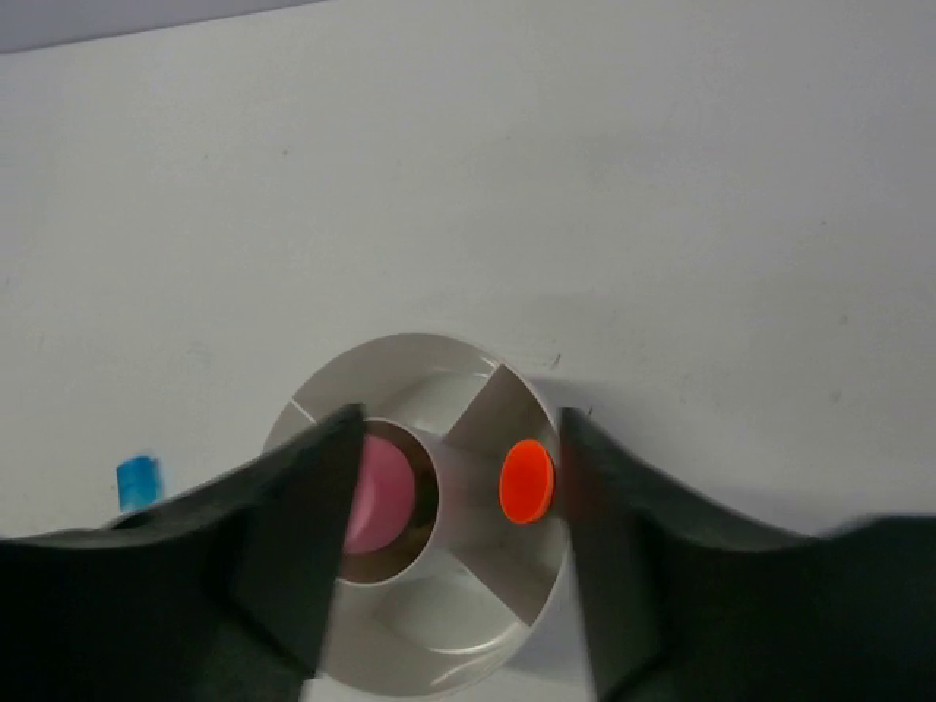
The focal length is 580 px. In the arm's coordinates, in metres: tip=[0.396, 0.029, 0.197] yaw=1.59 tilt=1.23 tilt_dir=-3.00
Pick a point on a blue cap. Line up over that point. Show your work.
Blue cap: pixel (138, 474)
Going straight down, the gripper lands at: (518, 454)
Error right in the picture ≈ -0.301 m
Error up in the picture ≈ 0.013 m (measured parallel to the ground, though from here the point appears below the landing spot)
Picture right, in the arm's axes = (cos(yaw), sin(yaw)) = (cos(1.59), sin(1.59)) = (-0.019, 1.000)
Picture up, in the arm's axes = (-sin(yaw), cos(yaw)) = (-1.000, -0.019)
Move = error right · picture right + error up · picture up = -0.301 · (-0.019, 1.000) + 0.013 · (-1.000, -0.019) = (-0.007, -0.301) m
Target = tip + move = (0.396, 0.029) + (-0.007, -0.301) = (0.389, -0.272) m
Distance to move = √((-0.007)² + (-0.301)²) = 0.301 m
Lined up before moving (within 0.02 m)? 0.301 ≥ 0.02, so no
